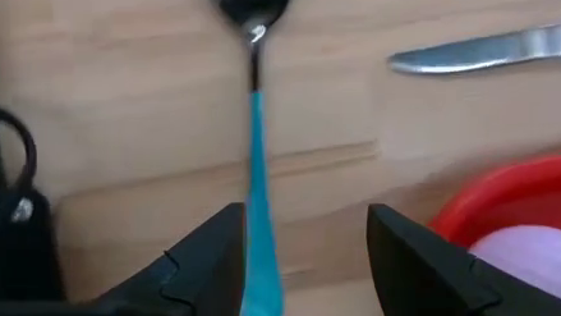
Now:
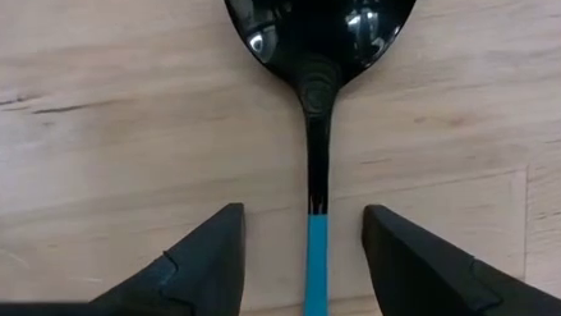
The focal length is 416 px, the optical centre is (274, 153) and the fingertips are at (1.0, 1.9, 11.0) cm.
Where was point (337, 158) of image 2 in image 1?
[268, 69]
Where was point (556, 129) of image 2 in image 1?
[376, 54]
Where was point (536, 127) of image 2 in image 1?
[366, 53]
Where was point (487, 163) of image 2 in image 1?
[343, 73]
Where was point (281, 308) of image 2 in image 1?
[233, 164]
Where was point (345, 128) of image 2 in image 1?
[271, 53]
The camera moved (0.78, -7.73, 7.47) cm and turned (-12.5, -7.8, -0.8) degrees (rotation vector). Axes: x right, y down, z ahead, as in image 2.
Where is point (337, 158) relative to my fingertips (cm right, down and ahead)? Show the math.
Same point in image 1: (268, 69)
Lens distortion: small
Without the rotation = (268, 69) rotated by (12.5, 7.8, 0.8) degrees = (329, -32)
Shift in y = -32 - 158 = -190 px
Pixels from centre = -32 - 153 = -185 px
Depth = (focal length × move down - pixels from centre × move ahead) / shift = (416 × (-7.73) - (-185) × 7.47) / (-190) = (-3215.68 - (-1381.95)) / (-190) = -1833.73 / (-190) = 9.7 cm
Right of the camera = (x - centre x) × depth / focal length = (337 - 274) × 9.7 / 416 = 1.5 cm
Down from the camera = (y - centre y) × depth / focal length = (158 - 153) × 9.7 / 416 = 0.1 cm
Offset = (right, down, depth) - fingertips = (1.5, 0.1, 9.7) - (1.0, 1.9, 11.0) = (0.5, -1.8, -1.3) cm
Would closing now pinch that exact spot? no
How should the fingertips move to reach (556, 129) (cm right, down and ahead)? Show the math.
Same point in image 1: (376, 54)
Lens distortion: small
Without the rotation = (376, 54) rotated by (12.5, 7.8, 0.8) degrees = (452, -54)
Shift in y = -54 - 129 = -183 px
Pixels from centre = -54 - 153 = -207 px
Depth = (focal length × move down - pixels from centre × move ahead) / shift = (416 × (-7.73) - (-207) × 7.47) / (-183) = (-3215.68 - (-1546.29)) / (-183) = -1669.39 / (-183) = 9.1 cm
Right of the camera = (x - centre x) × depth / focal length = (556 - 274) × 9.1 / 416 = 6.2 cm
Down from the camera = (y - centre y) × depth / focal length = (129 - 153) × 9.1 / 416 = -0.5 cm
Offset = (right, down, depth) - fingertips = (6.2, -0.5, 9.1) - (1.0, 1.9, 11.0) = (5.2, -2.4, -1.9) cm
Would closing now pinch that exact spot? no
